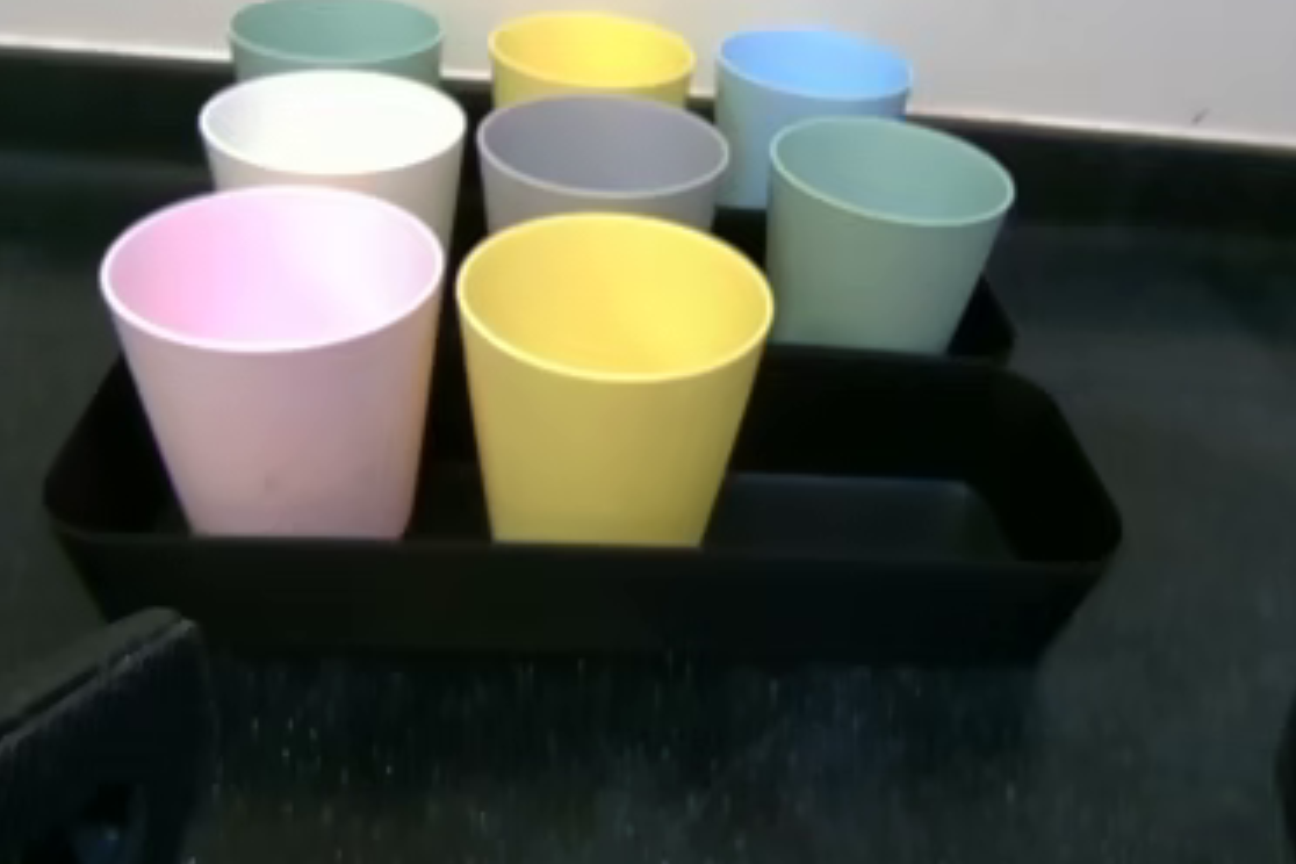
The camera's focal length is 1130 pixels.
Q: Tell me the distance from the camera to the white plastic cup near (329,127).
A: 341 mm
Q: How much jaw opening does the pink cup near (273,280) require?
A: 63 mm
Q: Which one is closer to the lens, the yellow plastic cup near (614,304) or the grey cup near (583,155), in this image?
A: the yellow plastic cup
